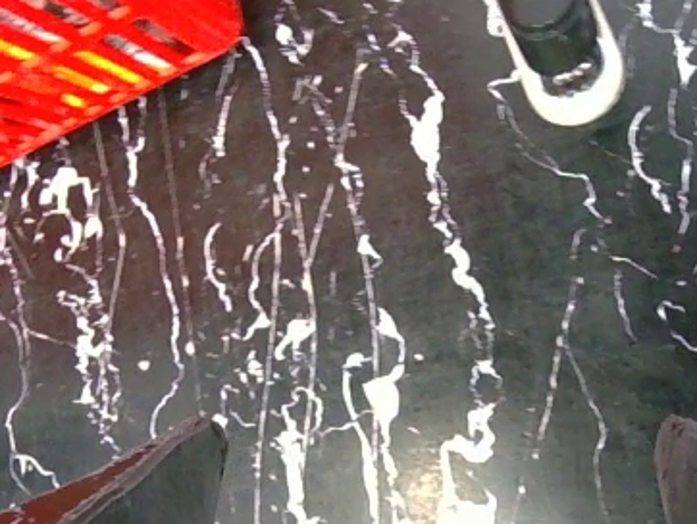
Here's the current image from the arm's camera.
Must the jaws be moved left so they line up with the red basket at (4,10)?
yes
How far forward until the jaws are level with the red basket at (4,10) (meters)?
0.175 meters ahead.
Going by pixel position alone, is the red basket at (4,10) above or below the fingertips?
The red basket at (4,10) appears above the fingertips in the shot.
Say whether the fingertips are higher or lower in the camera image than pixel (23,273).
In the camera image, the fingertips appear lower than pixel (23,273).
